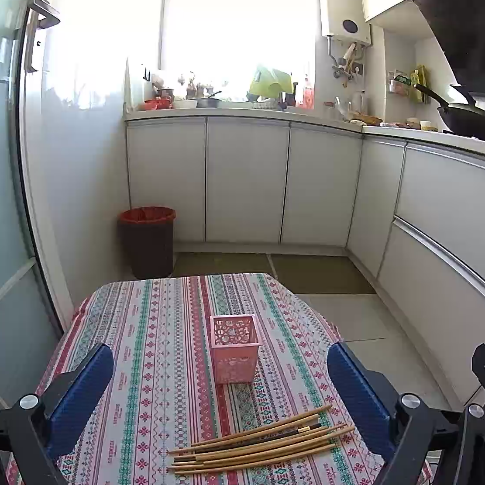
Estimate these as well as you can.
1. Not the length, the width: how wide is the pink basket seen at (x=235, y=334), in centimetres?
The pink basket seen at (x=235, y=334): about 7.2cm.
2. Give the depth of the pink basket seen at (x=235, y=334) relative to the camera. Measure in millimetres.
It's roughly 470mm from the lens.
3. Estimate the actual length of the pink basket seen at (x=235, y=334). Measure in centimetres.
I make the pink basket seen at (x=235, y=334) about 12.0cm.
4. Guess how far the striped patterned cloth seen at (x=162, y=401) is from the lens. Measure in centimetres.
Roughly 40.7cm from the viewpoint.
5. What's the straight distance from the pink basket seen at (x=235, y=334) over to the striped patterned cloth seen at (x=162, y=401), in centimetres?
Estimated: 17.5cm.
